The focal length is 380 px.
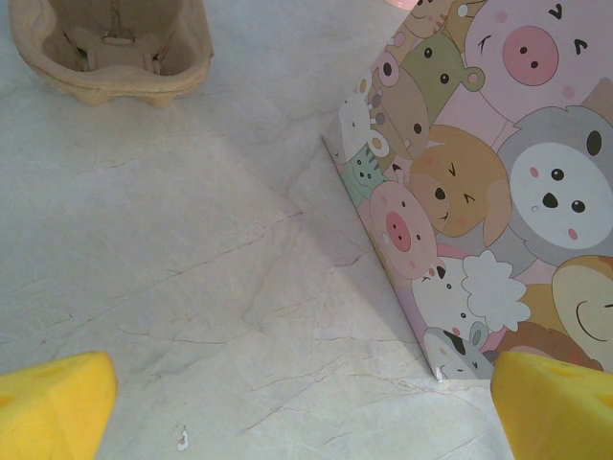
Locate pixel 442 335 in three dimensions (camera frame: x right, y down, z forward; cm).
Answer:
(9.3, 6.9, 24.6)

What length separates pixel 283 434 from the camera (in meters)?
0.22

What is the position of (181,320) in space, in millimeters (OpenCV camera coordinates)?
(-70, 52, 220)

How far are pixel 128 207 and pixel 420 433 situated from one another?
241mm

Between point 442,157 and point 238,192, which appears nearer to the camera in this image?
point 442,157

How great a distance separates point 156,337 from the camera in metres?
0.21

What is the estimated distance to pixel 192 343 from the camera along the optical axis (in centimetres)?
21.8

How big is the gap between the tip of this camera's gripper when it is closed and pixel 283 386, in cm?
14.9

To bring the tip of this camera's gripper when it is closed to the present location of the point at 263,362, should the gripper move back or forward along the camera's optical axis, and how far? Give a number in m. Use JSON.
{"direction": "forward", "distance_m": 0.136}

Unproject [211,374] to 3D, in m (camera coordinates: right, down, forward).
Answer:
(-0.052, 0.082, 0.216)

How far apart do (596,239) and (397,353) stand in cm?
14.8

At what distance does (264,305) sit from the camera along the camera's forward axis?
242 millimetres

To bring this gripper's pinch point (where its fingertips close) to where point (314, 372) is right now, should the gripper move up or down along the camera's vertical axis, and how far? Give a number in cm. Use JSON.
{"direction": "down", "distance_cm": 5.5}

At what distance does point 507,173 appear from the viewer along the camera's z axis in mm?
180

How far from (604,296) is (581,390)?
118 mm

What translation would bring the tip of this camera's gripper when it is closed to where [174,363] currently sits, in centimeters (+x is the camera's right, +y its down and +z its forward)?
(-7.2, 3.9, 11.8)

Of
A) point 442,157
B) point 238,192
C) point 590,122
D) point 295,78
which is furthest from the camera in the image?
point 295,78

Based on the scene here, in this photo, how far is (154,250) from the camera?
0.23m

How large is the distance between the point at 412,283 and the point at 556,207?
10.7 cm

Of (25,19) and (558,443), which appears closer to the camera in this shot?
(558,443)

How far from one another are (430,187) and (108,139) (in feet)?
0.67

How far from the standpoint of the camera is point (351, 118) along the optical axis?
0.27 metres

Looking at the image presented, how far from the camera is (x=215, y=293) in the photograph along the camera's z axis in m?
0.23

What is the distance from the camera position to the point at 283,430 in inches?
8.64

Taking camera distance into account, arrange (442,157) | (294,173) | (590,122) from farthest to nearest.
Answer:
1. (294,173)
2. (442,157)
3. (590,122)

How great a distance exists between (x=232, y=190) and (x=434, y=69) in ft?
0.48

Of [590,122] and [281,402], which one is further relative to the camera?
[281,402]
